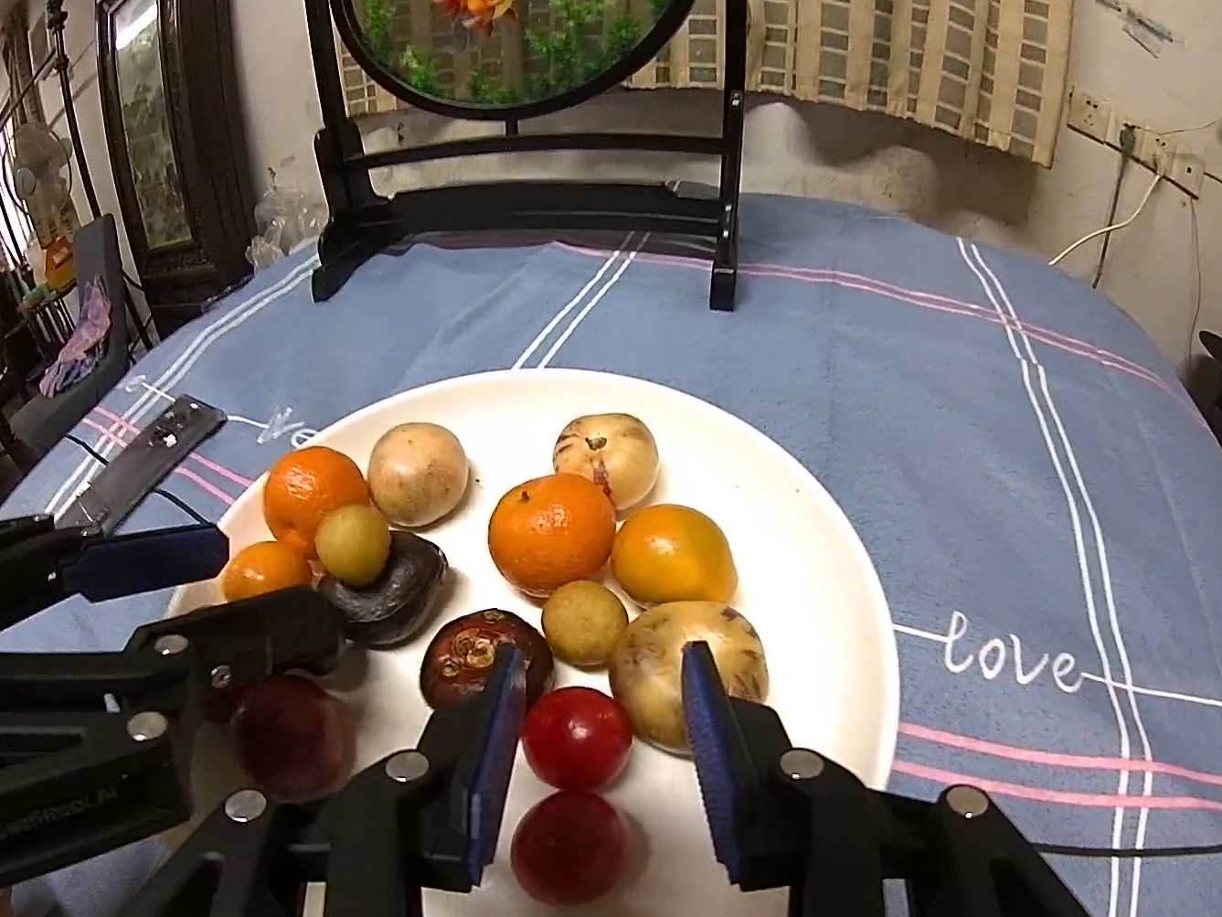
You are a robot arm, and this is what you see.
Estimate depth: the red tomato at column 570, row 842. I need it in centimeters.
12
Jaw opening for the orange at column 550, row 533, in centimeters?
4
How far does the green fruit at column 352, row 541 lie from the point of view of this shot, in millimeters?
168
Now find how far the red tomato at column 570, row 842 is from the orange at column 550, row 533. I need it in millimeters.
94
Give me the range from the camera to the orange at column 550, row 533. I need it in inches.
7
